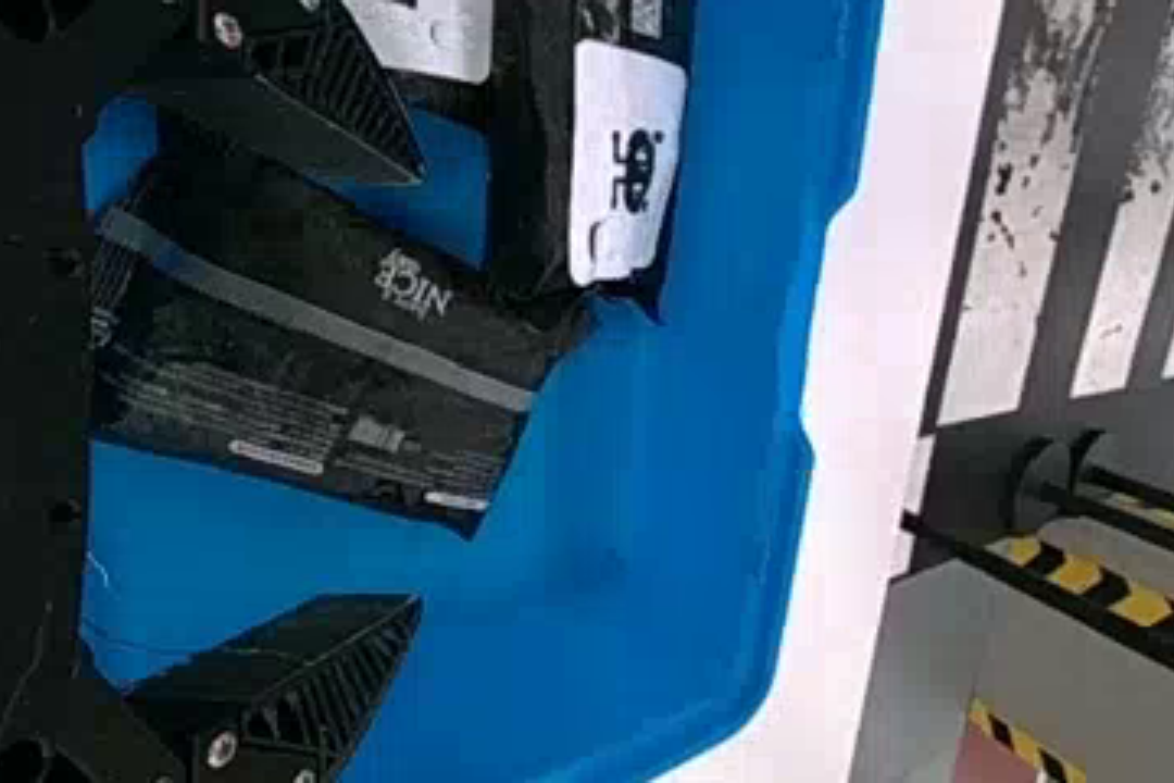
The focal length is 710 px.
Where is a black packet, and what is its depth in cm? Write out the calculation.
Pixel: (317, 363)
Edge pixels: (287, 482), (359, 217)
Span in pixels = √((359 - 287)² + (482 - 217)²) = 275 px
Physical span ≈ 7.7 cm
Depth = focal length · physical span / span in pixels = 710 · 7.7 / 275 = 19.9 cm
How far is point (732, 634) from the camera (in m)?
0.272
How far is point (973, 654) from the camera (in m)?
2.375
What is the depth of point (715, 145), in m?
0.244
